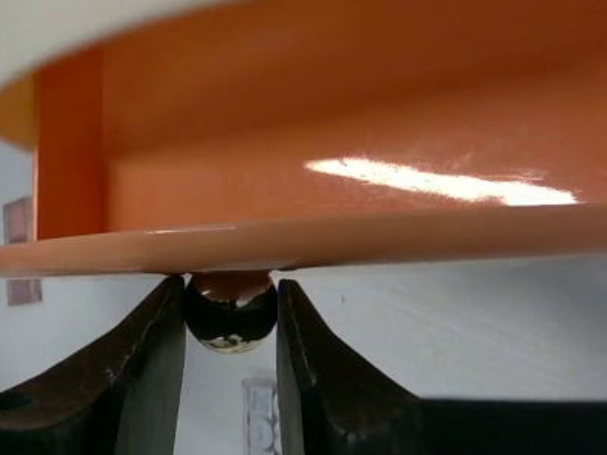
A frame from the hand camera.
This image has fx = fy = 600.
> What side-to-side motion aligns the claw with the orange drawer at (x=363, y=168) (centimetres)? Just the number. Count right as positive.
+3.4
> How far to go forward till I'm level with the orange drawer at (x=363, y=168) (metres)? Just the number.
0.030
